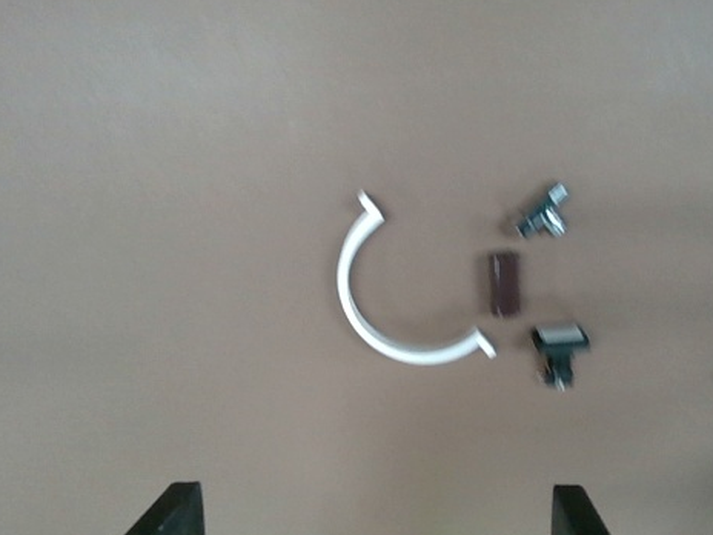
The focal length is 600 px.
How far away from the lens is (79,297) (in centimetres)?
60.7

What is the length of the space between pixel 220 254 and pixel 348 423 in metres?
0.216

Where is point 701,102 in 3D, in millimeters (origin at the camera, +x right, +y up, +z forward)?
(322, 155, 532)

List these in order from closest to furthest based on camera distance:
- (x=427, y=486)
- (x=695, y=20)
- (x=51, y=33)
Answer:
(x=695, y=20) < (x=51, y=33) < (x=427, y=486)

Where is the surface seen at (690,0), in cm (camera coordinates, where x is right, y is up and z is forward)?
(30.0, 24.0, 51.4)

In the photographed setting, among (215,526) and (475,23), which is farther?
(215,526)

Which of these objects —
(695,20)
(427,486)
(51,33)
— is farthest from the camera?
(427,486)

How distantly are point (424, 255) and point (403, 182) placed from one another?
0.074m

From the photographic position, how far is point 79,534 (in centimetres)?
66.9

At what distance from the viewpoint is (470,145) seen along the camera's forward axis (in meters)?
0.553

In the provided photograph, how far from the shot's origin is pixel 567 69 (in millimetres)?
534

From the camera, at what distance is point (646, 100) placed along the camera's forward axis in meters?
0.535

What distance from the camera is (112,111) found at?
566mm

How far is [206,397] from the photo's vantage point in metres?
0.624

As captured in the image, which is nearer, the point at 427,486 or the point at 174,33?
the point at 174,33

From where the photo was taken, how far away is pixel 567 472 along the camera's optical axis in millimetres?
624

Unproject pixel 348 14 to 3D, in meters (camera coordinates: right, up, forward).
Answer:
(-0.006, 0.222, 0.535)

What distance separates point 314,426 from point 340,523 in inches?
4.79

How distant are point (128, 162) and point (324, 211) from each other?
0.608 ft

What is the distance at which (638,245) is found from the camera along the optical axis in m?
0.565

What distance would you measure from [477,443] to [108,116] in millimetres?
482

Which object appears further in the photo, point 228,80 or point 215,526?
point 215,526

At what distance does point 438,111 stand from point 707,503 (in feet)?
1.726
